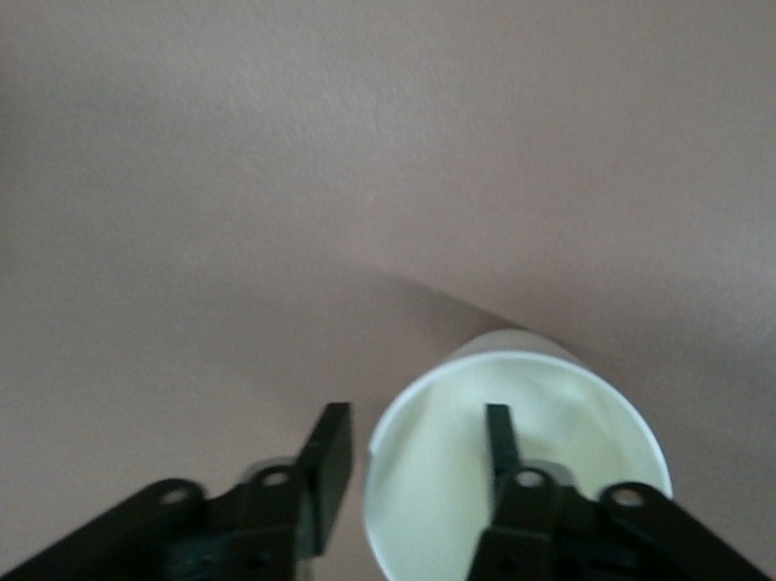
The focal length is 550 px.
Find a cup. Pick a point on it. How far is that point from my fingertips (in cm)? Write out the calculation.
Where the fingertips would meet: pixel (415, 454), depth ~ 16.4 cm
Cup: pixel (427, 503), depth ~ 16.3 cm
Ahead = object depth - fingertip depth = 16.3 - 16.4 = -0.1 cm
Right of the fingertips ~ 0.4 cm
Down from the fingertips ~ 1.5 cm
Total distance = sqrt(ahead**2 + right**2 + down**2) = sqrt((-0.1)**2 + 0.4**2 + 1.5**2) = 1.6 cm
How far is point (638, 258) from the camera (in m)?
0.211
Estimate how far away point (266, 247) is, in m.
0.223
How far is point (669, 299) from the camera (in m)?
0.211
